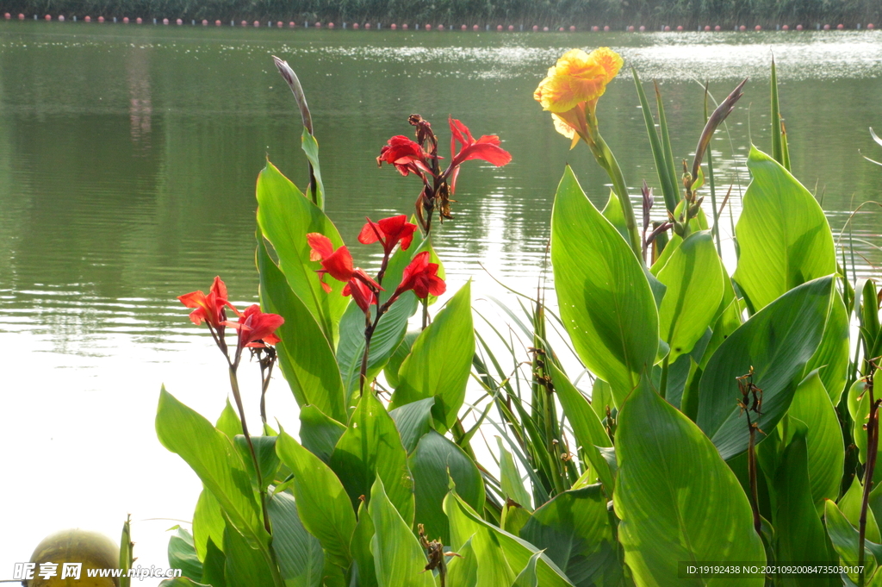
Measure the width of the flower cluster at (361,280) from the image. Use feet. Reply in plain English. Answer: The physical width of the flower cluster at (361,280) comes out to 0.6 ft.
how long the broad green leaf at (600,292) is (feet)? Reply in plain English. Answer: Lengthwise, the broad green leaf at (600,292) comes in at around 1.1 ft.
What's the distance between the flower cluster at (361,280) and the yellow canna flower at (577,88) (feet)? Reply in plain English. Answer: Between the flower cluster at (361,280) and the yellow canna flower at (577,88), the distance is 1.4 ft.
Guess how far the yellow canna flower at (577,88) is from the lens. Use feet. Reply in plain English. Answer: The camera is separated from the yellow canna flower at (577,88) by 5.7 ft.
